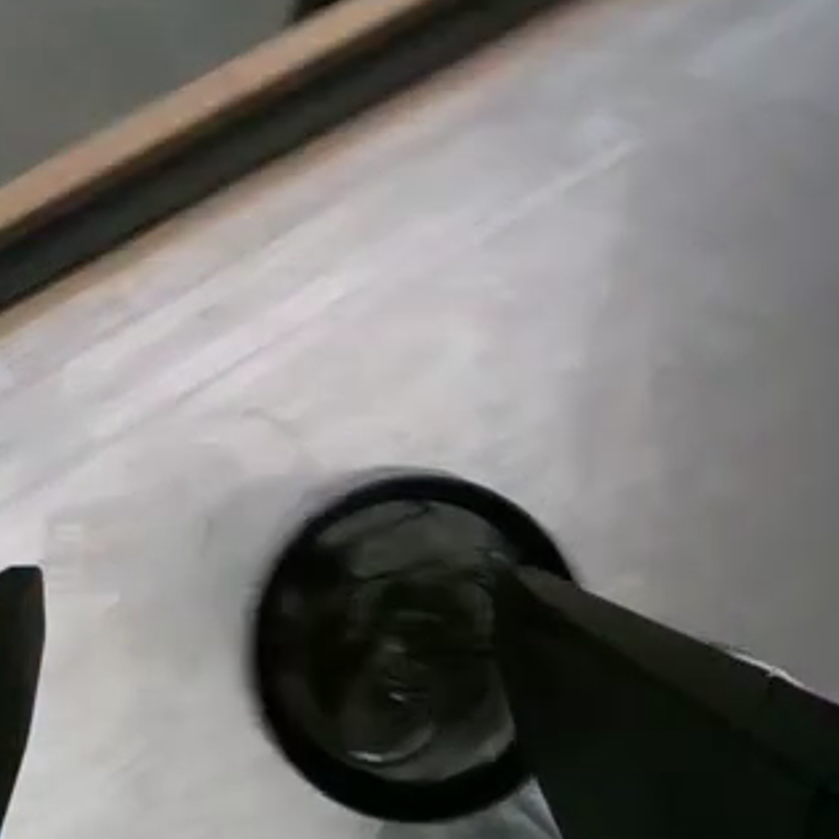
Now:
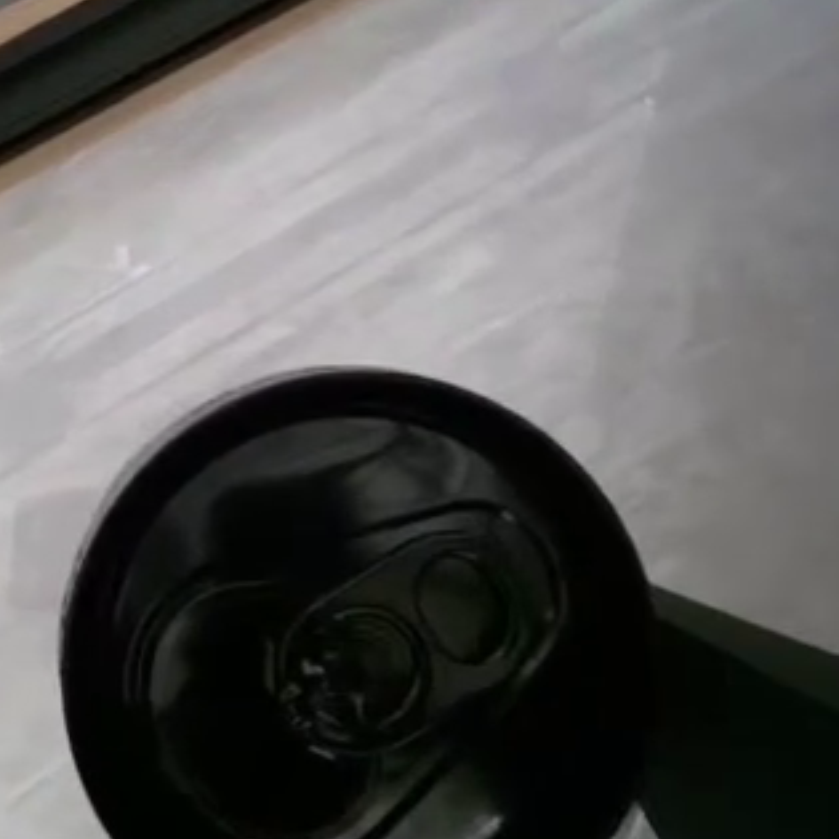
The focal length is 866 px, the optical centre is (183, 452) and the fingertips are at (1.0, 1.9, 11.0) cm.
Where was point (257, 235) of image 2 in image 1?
[291, 316]
